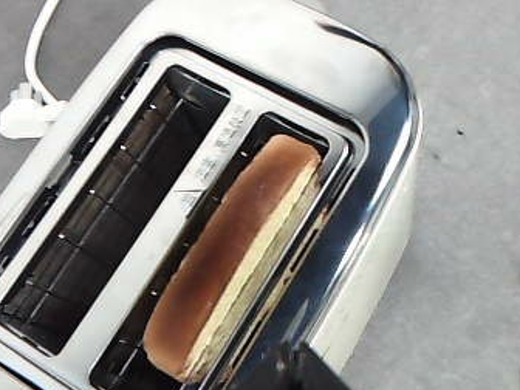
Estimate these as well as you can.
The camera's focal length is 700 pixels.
Query: how far is it the toaster at (34, 386) to the bread at (203, 304)
Report lengths in cm. Roughly is fine. Leave out the unit.
Result: 9
Query: What would the bread at (203, 304) measure tip to tip? Report lengths in cm. Roughly is fine. Leave out the unit.
Result: 11
Query: Give me the depth of the bread at (203, 304). Report lengths in cm. Roughly is fine. Leave out the unit.
Result: 26
Query: Checking: how far is the toaster at (34, 386) from my camera right now? Report lengths in cm. Roughly is fine. Leave out the unit.
Result: 29
